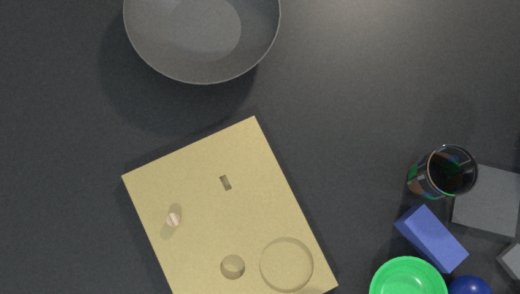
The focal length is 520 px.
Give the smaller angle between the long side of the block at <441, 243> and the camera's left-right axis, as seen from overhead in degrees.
50

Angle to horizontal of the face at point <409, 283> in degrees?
0

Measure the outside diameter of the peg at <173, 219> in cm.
1.3

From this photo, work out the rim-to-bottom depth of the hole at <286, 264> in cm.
0.4

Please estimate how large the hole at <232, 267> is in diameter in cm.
2.4

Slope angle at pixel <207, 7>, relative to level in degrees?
0

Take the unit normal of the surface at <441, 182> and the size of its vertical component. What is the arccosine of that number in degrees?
0

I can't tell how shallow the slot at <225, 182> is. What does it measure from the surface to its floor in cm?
0.7

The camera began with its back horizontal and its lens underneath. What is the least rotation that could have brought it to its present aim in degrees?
12

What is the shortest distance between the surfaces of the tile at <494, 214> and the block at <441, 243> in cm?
1.8

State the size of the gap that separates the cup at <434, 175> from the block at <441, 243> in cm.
0.9

